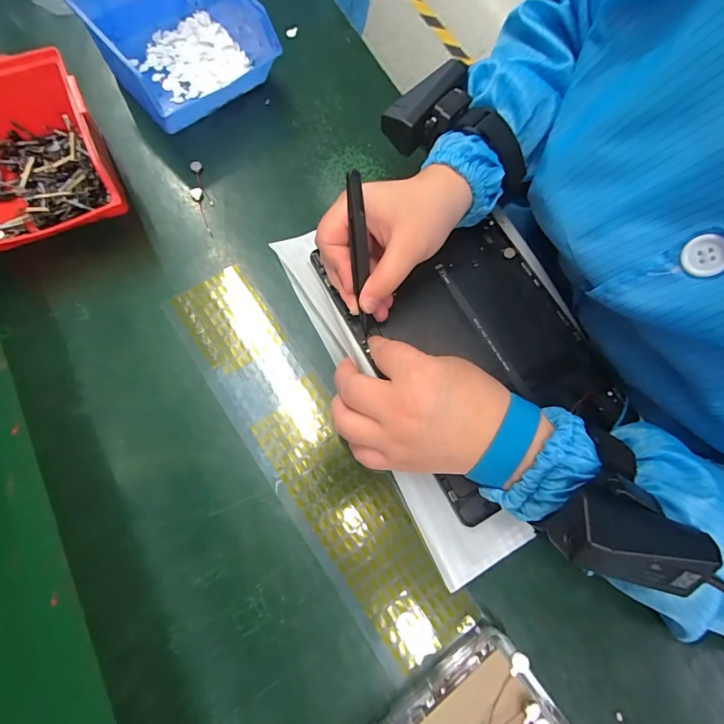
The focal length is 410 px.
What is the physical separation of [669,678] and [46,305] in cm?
50.4

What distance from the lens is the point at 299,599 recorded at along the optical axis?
263 millimetres

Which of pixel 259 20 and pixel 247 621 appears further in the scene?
pixel 259 20

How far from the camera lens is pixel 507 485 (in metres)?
0.241

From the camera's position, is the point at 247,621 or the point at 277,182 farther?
the point at 277,182

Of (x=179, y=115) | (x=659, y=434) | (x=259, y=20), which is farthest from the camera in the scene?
(x=179, y=115)

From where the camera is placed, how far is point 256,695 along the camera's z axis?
24.7 centimetres

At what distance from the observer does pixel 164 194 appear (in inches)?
13.68

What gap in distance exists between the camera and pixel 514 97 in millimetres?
283

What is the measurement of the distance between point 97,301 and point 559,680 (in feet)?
1.357

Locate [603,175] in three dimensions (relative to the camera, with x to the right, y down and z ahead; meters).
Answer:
(0.139, -0.107, 0.234)

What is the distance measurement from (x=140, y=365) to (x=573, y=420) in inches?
11.74

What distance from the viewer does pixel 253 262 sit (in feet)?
1.091

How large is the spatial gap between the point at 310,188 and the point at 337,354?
0.157 m

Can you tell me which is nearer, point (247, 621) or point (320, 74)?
point (247, 621)

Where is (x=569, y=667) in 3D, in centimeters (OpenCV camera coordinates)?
(13.1, 19.3, 25.7)

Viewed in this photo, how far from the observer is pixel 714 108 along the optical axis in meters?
0.182

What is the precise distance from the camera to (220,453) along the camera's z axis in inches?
11.30

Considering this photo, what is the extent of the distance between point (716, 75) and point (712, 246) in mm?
73

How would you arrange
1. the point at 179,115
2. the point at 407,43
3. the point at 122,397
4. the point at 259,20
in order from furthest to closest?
the point at 407,43 > the point at 179,115 > the point at 259,20 > the point at 122,397

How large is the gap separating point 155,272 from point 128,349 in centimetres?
6.7

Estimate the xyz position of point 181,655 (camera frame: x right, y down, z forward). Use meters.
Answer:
(-0.111, 0.181, 0.251)

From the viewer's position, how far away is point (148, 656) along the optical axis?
24.7 cm
